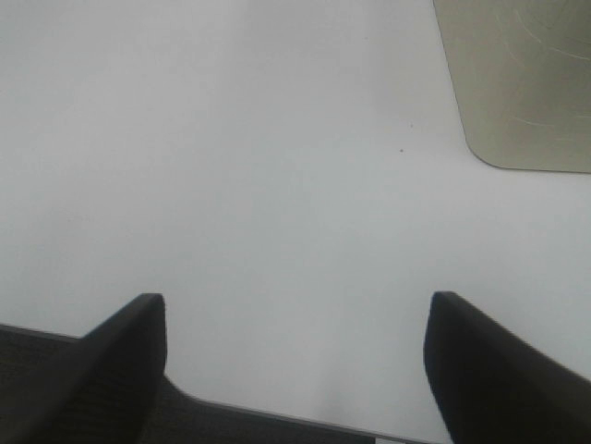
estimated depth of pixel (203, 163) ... 0.391 m
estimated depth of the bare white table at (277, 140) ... 0.409 m
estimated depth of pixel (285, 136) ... 0.411 m
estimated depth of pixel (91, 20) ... 0.478 m
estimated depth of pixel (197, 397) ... 0.293 m
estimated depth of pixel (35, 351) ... 0.306 m
